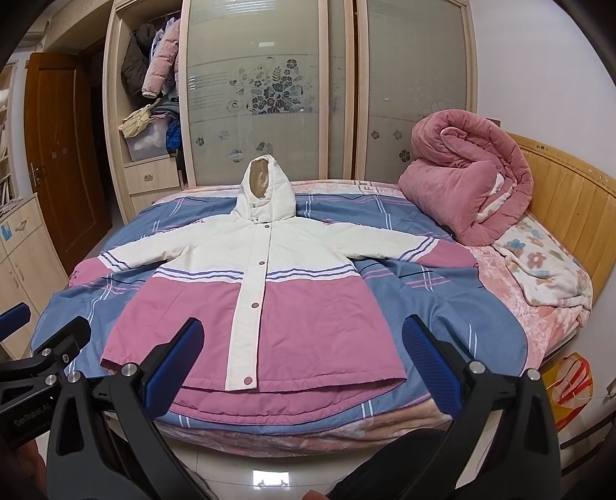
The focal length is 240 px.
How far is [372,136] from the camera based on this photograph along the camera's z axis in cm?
121.7

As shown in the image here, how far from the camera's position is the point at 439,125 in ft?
2.493

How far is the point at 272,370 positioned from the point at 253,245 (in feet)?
1.315

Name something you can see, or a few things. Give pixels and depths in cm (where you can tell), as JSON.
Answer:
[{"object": "rolled pink quilt", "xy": [466, 185], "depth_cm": 73.6}, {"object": "wooden headboard", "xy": [570, 200]}]

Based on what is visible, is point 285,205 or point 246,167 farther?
point 246,167

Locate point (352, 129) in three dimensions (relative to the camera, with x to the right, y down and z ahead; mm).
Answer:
(276, -699, 1211)

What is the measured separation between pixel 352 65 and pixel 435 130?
2.097 ft

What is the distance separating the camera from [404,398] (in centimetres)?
32.9

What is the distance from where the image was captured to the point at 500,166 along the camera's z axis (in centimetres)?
72.0

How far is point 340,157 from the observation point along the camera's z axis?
1.304 metres

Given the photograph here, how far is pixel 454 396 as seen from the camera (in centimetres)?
6.0

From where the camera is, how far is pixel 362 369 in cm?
34.8

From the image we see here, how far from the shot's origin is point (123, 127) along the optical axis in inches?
40.90

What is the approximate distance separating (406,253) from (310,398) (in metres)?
0.462

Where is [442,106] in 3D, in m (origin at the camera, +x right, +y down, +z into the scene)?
(0.870, -0.910, 1.099)

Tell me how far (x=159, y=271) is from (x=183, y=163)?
0.993m

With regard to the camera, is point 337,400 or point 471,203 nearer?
point 337,400

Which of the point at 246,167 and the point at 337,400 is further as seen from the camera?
the point at 246,167
